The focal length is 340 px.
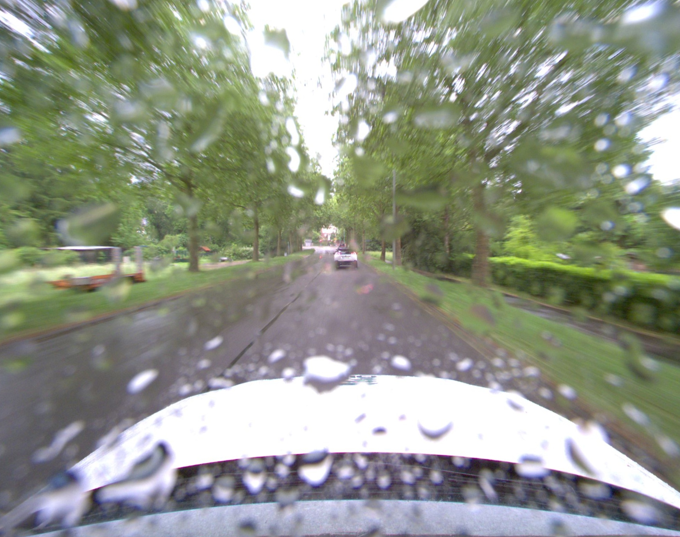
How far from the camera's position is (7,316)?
680 cm

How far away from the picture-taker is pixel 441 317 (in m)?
7.16

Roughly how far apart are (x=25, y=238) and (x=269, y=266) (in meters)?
33.5

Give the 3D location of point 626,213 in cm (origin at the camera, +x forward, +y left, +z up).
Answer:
(3129, -2712, 515)

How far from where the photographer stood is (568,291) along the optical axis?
16.1m

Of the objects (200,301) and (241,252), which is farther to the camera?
(241,252)

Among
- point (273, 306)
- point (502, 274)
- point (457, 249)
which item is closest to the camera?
point (273, 306)

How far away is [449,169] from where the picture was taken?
55.5ft

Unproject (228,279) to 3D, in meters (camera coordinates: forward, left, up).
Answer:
(15.97, 5.24, -0.49)

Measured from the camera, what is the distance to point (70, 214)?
4204cm

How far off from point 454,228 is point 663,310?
24.4 m

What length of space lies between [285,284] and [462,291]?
6661 millimetres

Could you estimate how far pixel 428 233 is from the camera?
38789 mm

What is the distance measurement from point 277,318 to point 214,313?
175 cm

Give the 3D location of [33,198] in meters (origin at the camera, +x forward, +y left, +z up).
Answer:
(38.45, 34.88, 7.95)

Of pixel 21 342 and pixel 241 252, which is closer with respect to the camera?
pixel 21 342

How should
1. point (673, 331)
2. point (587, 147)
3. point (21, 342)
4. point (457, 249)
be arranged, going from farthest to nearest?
point (457, 249)
point (673, 331)
point (587, 147)
point (21, 342)

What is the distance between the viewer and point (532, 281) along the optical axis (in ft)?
63.3

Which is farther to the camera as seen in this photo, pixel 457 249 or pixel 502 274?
pixel 457 249

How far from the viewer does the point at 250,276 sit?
63.9 ft

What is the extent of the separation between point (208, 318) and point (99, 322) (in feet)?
8.64

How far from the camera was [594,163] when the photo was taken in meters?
13.5

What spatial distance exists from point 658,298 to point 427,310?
906cm
